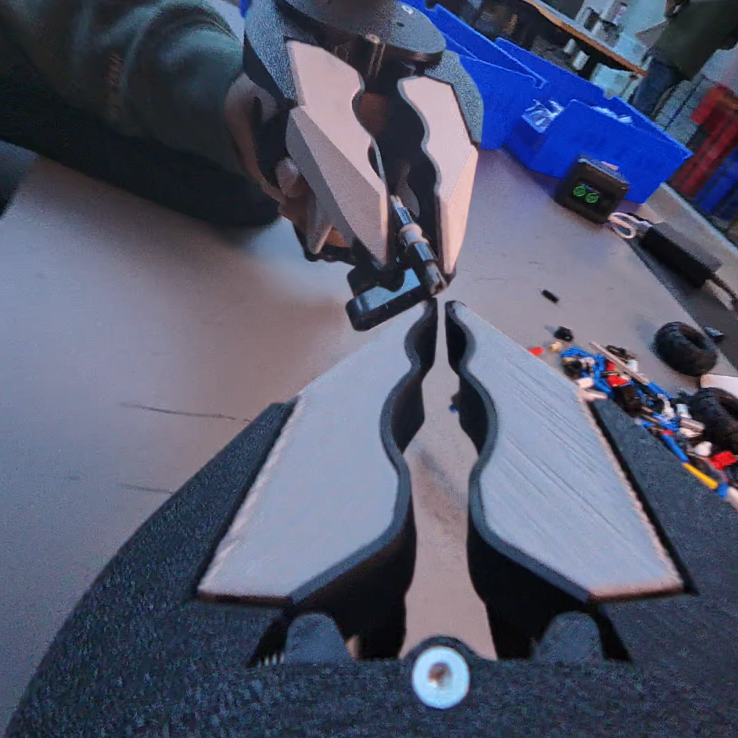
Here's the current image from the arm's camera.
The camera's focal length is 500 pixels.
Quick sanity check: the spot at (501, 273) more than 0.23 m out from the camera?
Yes

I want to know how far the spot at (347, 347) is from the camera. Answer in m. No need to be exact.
0.29 m

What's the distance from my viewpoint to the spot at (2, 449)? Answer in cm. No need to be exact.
19 cm

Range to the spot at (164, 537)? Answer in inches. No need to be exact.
3 in

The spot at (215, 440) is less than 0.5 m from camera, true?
Yes

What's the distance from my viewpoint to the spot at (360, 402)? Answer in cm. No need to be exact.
10 cm

